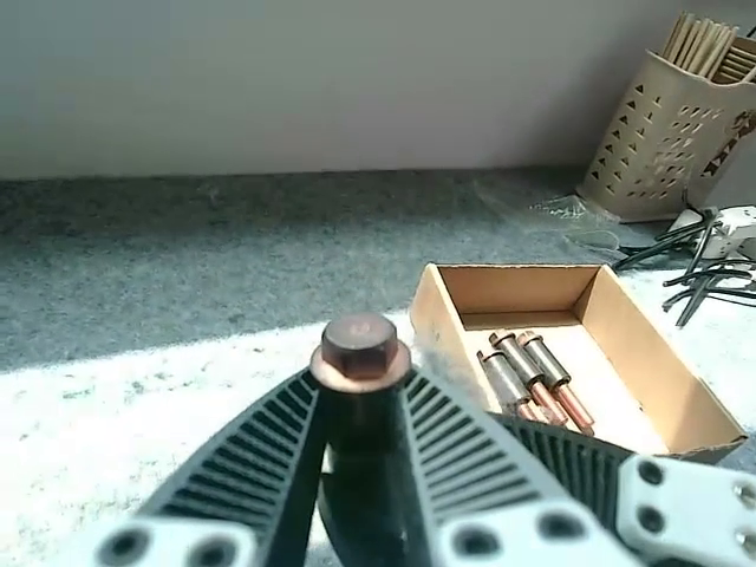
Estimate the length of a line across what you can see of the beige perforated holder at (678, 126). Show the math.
Real size ≈ 15.0 cm
Edge pixels: (634, 221), (705, 79)
Size in pixels = √((705 - 634)² + (221 - 79)²) = 159 px
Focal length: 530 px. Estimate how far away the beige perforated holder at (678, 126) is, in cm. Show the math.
Depth = focal length · real size / size in pixels = 530 · 15.0 / 159 = 50.0 cm
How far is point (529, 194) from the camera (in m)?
0.556
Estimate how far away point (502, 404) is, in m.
0.334
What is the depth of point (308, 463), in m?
0.104
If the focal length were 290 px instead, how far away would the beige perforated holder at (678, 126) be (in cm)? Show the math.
Depth = focal length · real size / size in pixels = 290 · 15.0 / 159 = 27.4 cm
